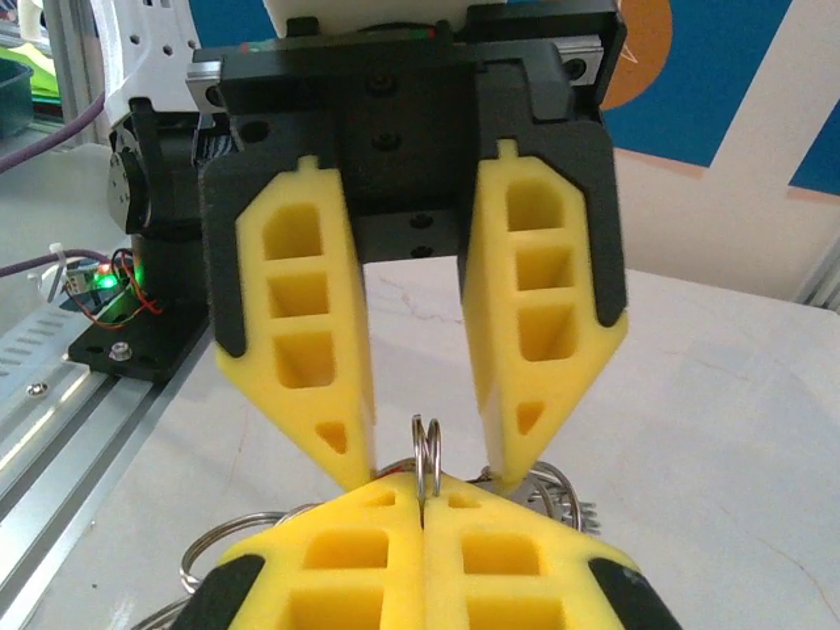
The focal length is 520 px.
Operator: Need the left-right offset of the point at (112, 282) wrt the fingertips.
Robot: The arm's lateral step to align the jaws with the point at (112, 282) is 237 mm left.
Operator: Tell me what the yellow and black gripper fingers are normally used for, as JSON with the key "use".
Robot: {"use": "grasping and holding objects"}
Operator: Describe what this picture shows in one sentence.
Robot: A robot gripper with open yellow fingers is positioned over a white table, facing another yellow gripper that is closed around some metal rings.
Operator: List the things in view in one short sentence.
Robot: I can see two yellow and black grippers, metal rings, a white tabletop, a metal rail, cables and a small circuit board with lit lights.
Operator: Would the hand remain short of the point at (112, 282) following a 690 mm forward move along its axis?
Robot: no
